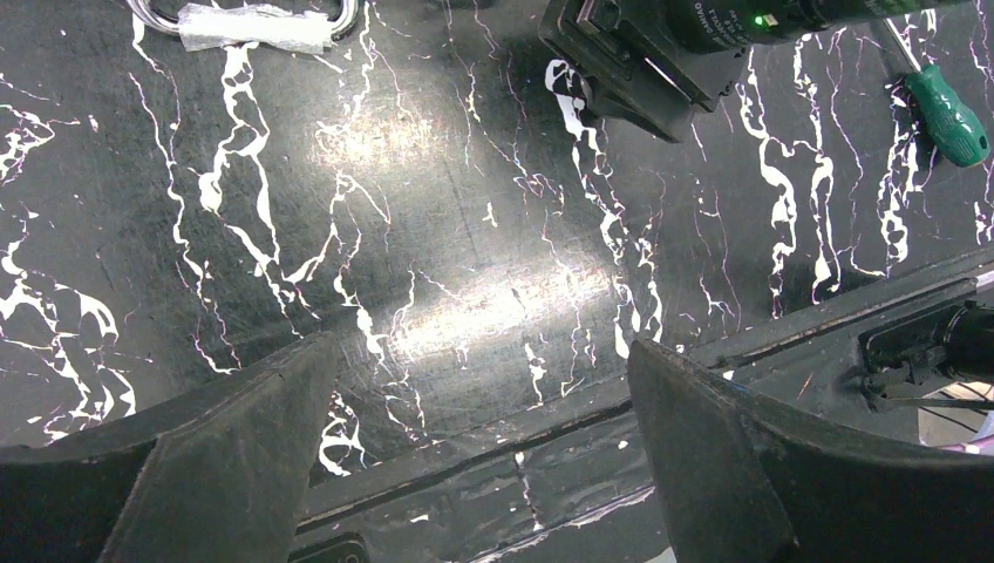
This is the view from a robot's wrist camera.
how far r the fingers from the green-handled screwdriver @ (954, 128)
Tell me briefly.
Estimated at 0.446 metres.
